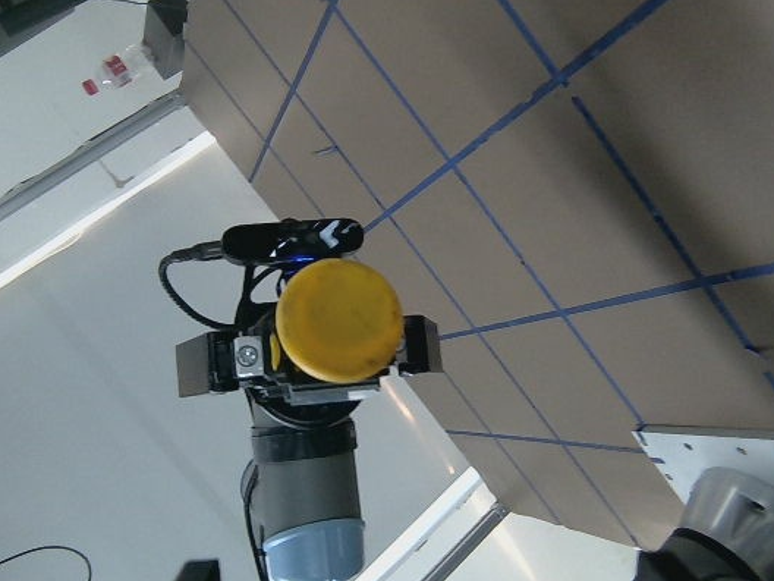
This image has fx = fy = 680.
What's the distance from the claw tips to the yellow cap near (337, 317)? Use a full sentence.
The distance from the fingertips to the yellow cap near (337, 317) is 15.5 centimetres.

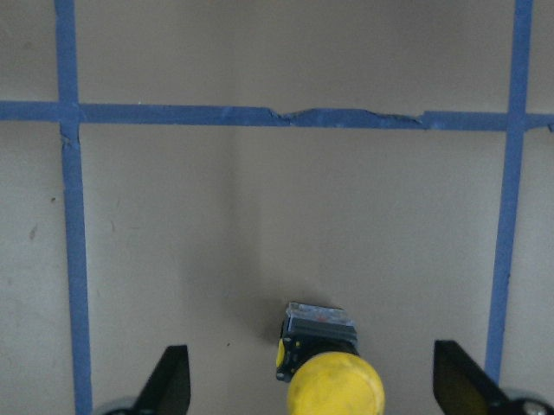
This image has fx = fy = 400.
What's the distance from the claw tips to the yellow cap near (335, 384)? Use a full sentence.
The distance from the fingertips to the yellow cap near (335, 384) is 1.6 centimetres.

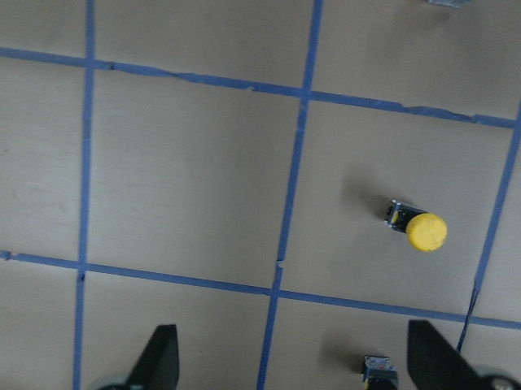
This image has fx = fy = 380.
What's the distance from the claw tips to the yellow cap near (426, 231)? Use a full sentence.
The distance from the fingertips to the yellow cap near (426, 231) is 25.7 centimetres.

